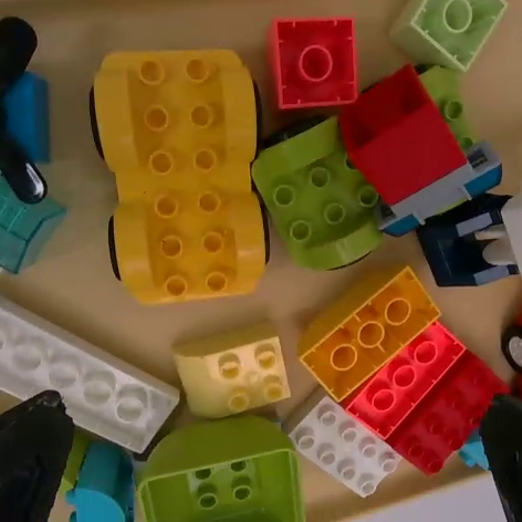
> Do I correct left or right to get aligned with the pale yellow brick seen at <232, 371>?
left
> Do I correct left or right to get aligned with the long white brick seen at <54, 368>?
left
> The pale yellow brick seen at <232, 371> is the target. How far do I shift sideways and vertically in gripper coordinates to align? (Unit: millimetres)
left: 18 millimetres, then down: 57 millimetres
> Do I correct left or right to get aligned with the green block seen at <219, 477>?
left
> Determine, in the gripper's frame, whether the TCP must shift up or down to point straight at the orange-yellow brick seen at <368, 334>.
down
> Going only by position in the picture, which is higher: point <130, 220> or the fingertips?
point <130, 220>
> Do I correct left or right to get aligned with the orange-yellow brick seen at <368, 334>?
right
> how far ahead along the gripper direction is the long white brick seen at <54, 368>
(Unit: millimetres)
73 millimetres
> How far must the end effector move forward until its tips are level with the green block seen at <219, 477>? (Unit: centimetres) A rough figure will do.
7 centimetres
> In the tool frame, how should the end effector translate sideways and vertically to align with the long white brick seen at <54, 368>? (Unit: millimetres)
left: 93 millimetres, then down: 48 millimetres
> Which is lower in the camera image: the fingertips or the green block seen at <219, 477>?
the green block seen at <219, 477>
